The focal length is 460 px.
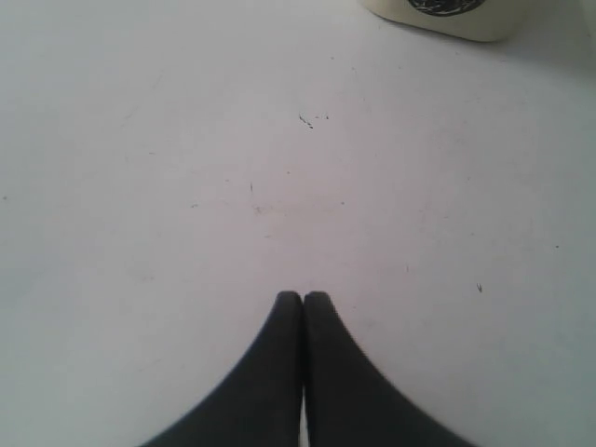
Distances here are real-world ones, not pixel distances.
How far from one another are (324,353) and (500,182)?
0.850ft

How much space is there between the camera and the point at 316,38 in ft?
1.22

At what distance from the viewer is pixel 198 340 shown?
0.694ft

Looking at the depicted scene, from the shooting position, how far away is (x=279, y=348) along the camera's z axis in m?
0.09

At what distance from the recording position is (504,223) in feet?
0.94

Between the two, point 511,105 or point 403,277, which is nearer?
point 403,277

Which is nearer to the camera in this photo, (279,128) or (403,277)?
(403,277)

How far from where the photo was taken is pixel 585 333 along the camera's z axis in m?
0.25

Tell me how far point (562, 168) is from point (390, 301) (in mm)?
179

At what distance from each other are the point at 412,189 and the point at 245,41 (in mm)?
175

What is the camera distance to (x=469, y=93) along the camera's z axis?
14.19 inches

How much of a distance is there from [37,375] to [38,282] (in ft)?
0.14

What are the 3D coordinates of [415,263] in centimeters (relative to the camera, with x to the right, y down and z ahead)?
(6.7, 3.4, 25.6)

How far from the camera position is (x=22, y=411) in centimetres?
18.5

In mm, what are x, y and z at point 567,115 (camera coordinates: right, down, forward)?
(213, -68, 364)

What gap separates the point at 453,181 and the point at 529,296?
8.4 cm

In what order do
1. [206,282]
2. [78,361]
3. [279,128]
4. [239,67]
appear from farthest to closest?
[239,67]
[279,128]
[206,282]
[78,361]

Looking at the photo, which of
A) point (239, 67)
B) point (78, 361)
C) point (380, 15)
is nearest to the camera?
point (78, 361)

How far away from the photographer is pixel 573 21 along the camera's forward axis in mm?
464

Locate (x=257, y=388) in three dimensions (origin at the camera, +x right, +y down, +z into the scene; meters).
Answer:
(-0.006, 0.030, 0.074)

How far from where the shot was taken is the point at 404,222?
0.27 m

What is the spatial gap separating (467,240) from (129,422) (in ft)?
0.66

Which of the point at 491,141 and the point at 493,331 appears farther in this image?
the point at 491,141
